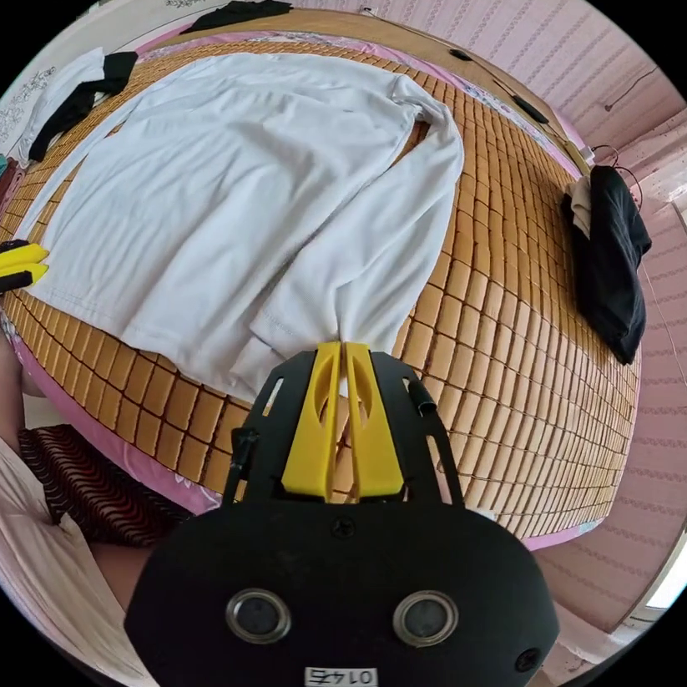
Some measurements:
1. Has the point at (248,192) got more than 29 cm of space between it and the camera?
no
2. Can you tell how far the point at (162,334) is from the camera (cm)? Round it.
About 17 cm.
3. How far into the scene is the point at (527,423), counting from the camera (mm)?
Maybe 221 mm.
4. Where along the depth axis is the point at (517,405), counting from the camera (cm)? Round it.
Roughly 22 cm from the viewpoint.
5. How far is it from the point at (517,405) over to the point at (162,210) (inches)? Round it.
roughly 17 in
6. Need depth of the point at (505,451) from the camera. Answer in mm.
It's 213 mm away.
